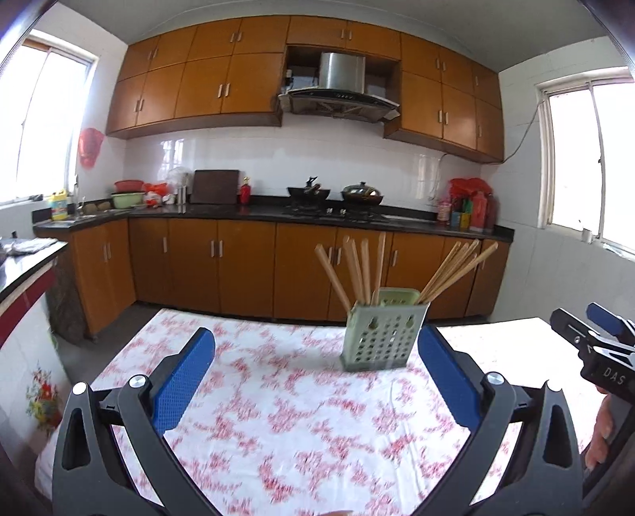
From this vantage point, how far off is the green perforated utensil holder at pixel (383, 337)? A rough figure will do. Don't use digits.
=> Thirty-nine centimetres.
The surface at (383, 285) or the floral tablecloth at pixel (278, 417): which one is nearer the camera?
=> The floral tablecloth at pixel (278, 417).
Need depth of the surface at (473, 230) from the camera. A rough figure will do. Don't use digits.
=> One hundred seventy-two centimetres.
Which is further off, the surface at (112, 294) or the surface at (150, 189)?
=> The surface at (150, 189).
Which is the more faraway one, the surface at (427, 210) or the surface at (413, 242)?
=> The surface at (427, 210).
